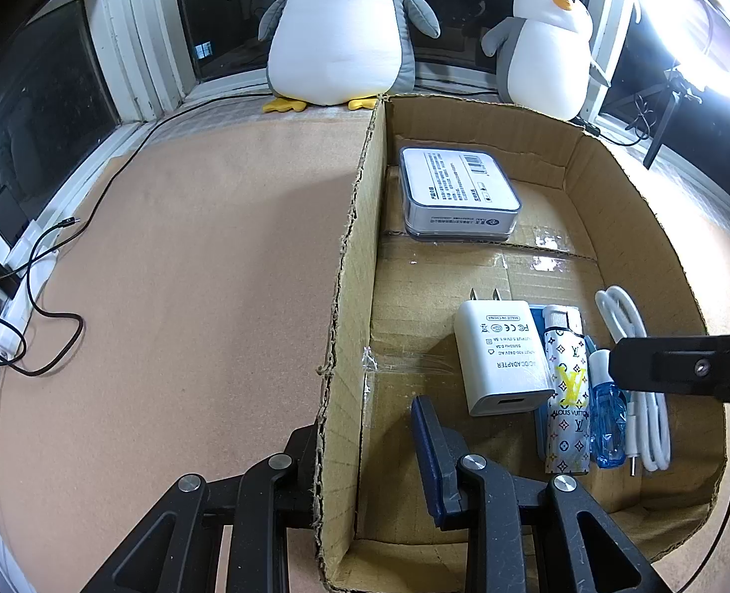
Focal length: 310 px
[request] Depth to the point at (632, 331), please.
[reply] 8.6 centimetres
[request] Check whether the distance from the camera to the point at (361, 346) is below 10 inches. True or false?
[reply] True
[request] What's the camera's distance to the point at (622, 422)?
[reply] 8.5 centimetres
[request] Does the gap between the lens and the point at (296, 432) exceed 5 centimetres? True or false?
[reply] True
